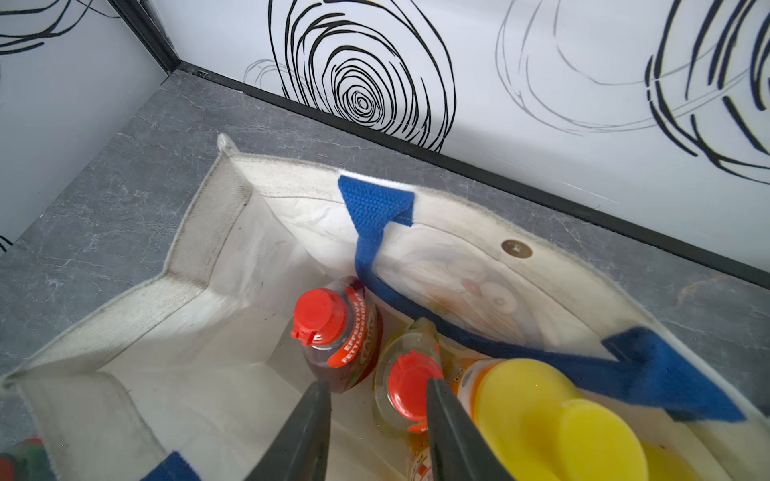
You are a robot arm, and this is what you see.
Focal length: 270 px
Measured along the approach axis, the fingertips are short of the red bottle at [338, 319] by 2.1 inches.
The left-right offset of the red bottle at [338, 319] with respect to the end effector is 0.9 inches to the left.
